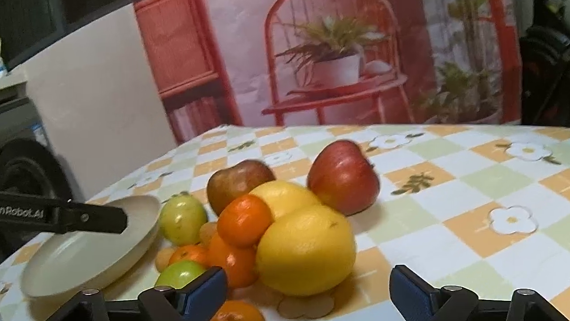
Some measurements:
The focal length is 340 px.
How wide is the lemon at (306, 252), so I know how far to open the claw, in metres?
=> Around 0.062 m across.
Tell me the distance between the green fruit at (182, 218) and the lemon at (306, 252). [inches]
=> I'd say 5.8 in.
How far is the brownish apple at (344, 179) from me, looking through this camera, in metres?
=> The depth is 0.256 m.
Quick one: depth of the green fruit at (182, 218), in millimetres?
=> Estimated at 284 mm.
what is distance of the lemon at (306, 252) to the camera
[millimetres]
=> 185 mm.
